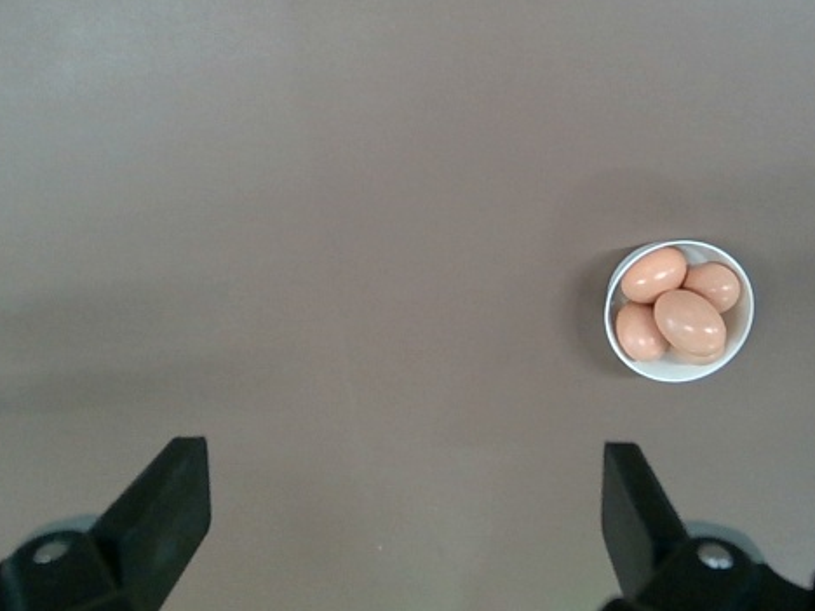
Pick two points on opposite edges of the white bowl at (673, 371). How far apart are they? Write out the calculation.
Actual size ~ 11.6 cm
Edge pixels: (605, 311), (753, 311)
Size in pixels = 753 - 605 = 148 px
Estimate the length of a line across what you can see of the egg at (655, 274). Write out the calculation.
Actual size ~ 5.5 cm
Edge pixels: (623, 293), (685, 257)
Size in pixels = sqrt((685 - 623)**2 + (293 - 257)**2) = 72 px
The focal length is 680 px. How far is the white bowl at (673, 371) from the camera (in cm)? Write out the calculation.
Distance from the camera = focal length * actual size / size in pixels = 680 * 11.6 / 148 = 53.3 cm
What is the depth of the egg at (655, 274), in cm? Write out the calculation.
Distance from the camera = focal length * actual size / size in pixels = 680 * 5.5 / 72 = 51.9 cm
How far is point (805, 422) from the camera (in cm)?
59.5
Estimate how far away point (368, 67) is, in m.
0.54
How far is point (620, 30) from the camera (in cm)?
53.2
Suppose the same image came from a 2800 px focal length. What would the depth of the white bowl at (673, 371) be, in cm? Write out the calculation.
Distance from the camera = focal length * actual size / size in pixels = 2800 * 11.6 / 148 = 219.5 cm
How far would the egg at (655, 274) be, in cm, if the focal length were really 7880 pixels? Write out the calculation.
Distance from the camera = focal length * actual size / size in pixels = 7880 * 5.5 / 72 = 601.9 cm
